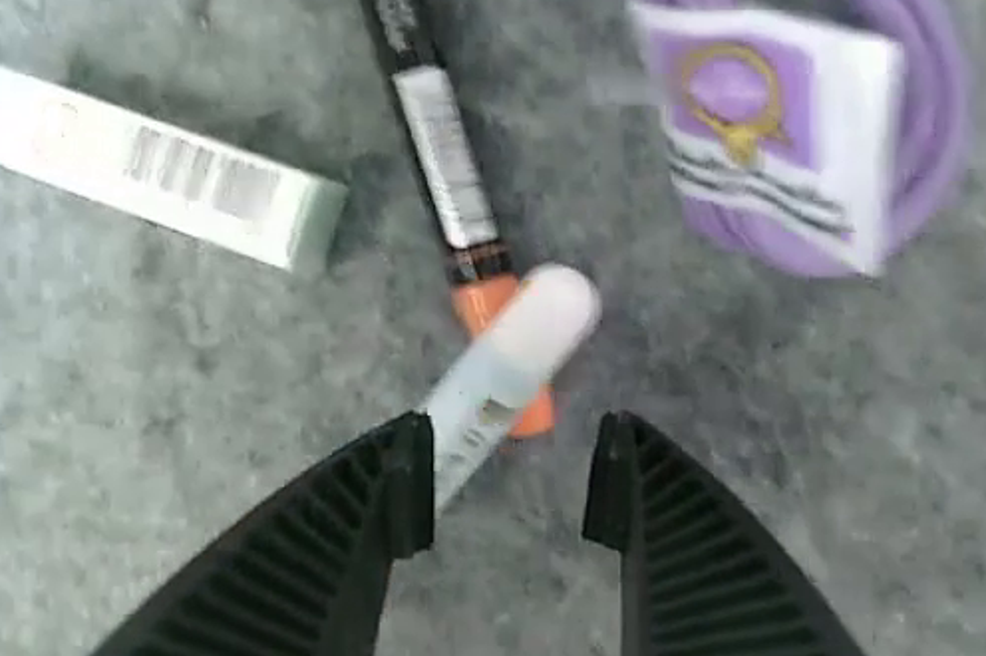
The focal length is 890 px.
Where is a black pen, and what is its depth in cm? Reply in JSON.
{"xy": [412, 118], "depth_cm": 14.3}
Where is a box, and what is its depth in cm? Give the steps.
Pixel: (154, 177)
Endpoints: (137, 217), (170, 123)
Apparent size = √((170 - 137)² + (217 - 123)²) = 100 px
Physical size ≈ 1.6 cm
Distance from the camera = focal length × physical size / apparent size = 890 × 1.6 / 100 = 14.2 cm
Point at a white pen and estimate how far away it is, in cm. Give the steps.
Pixel: (501, 360)
Endpoints: (461, 353), (525, 406)
Apparent size = √((525 - 461)² + (406 - 353)²) = 83 px
Physical size ≈ 1.3 cm
Distance from the camera = focal length × physical size / apparent size = 890 × 1.3 / 83 = 13.9 cm
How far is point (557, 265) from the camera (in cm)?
15.0
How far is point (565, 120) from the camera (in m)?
0.149
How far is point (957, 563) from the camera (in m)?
0.141
